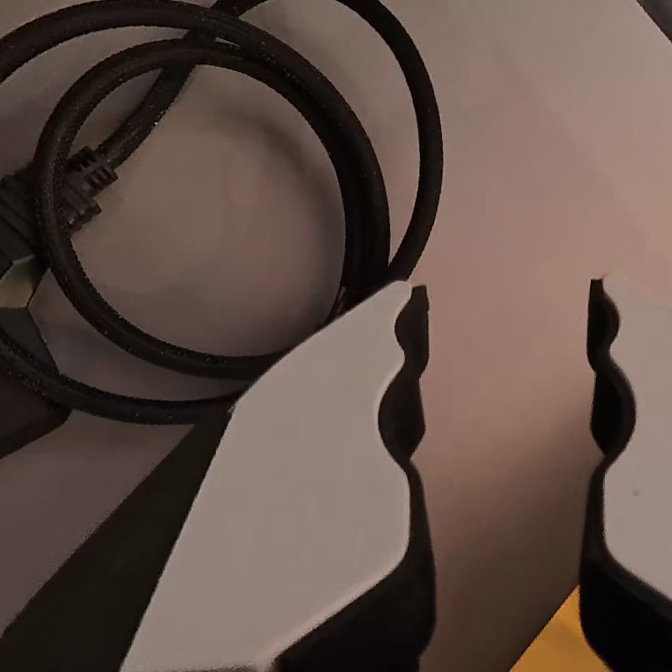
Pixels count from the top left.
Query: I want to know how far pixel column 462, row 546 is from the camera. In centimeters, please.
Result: 25.0cm.
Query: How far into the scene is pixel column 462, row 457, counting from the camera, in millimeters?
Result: 252mm.
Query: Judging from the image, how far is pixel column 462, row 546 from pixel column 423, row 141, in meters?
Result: 0.147m.
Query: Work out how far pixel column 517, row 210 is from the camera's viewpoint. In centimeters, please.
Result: 25.9cm.
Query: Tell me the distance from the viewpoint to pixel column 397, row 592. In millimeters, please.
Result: 72mm.
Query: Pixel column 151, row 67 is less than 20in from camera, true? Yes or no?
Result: Yes.
